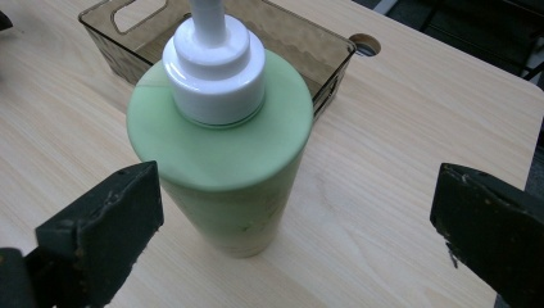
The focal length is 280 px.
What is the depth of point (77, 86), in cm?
34.4
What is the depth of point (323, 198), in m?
0.292
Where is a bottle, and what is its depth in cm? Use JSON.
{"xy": [220, 112], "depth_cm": 10.0}
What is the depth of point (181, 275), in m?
0.251
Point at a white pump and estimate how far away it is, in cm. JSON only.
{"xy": [214, 51], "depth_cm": 8.7}
